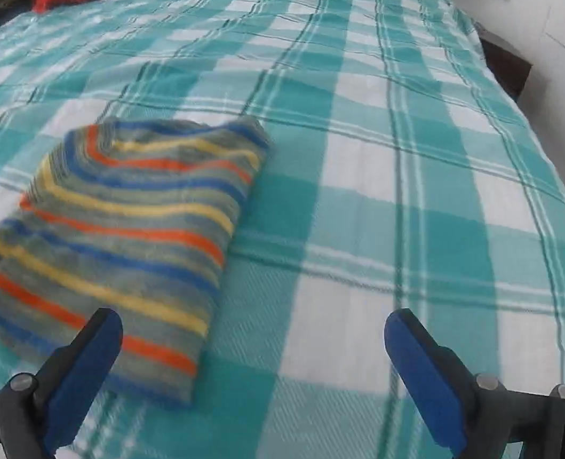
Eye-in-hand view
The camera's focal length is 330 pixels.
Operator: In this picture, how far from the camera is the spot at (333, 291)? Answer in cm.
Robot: 22 centimeters
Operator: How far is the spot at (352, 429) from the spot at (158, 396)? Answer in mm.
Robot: 112 millimeters
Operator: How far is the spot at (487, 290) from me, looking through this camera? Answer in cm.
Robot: 23 centimeters
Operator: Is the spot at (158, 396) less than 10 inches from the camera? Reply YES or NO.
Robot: YES
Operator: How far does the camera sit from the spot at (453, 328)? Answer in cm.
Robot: 21 centimeters
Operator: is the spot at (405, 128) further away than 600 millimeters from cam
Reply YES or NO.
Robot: NO
